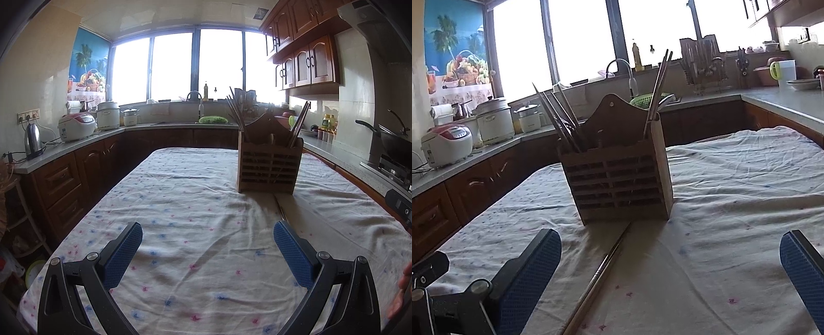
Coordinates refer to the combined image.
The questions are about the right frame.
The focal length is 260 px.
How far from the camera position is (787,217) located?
25.9 cm

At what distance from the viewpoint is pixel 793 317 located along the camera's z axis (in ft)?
0.472

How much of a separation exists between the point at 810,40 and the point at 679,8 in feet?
3.394

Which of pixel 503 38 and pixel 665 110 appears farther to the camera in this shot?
pixel 503 38

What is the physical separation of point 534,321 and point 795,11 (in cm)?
171.1

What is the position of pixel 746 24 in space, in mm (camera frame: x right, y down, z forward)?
(935, -1094, 1619)

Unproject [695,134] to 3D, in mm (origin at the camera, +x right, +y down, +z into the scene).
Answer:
(426, -181, 1395)

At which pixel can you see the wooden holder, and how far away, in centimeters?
(618,180), 34.0 centimeters

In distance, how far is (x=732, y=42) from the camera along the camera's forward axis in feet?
5.693

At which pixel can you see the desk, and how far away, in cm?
(749, 203), 30.7 cm

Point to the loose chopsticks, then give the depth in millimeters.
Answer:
(587, 297), 235 millimeters

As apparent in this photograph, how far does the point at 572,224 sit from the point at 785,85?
133.1 centimetres

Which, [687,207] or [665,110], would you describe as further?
[665,110]

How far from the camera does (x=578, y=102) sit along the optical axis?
1.988 metres

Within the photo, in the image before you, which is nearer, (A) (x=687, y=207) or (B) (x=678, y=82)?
(A) (x=687, y=207)

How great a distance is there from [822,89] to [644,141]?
105.8 cm

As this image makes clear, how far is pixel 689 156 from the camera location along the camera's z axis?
55.0 cm

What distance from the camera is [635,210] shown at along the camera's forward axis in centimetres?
35.2

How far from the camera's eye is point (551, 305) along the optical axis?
0.236 m

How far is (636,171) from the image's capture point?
0.328 m
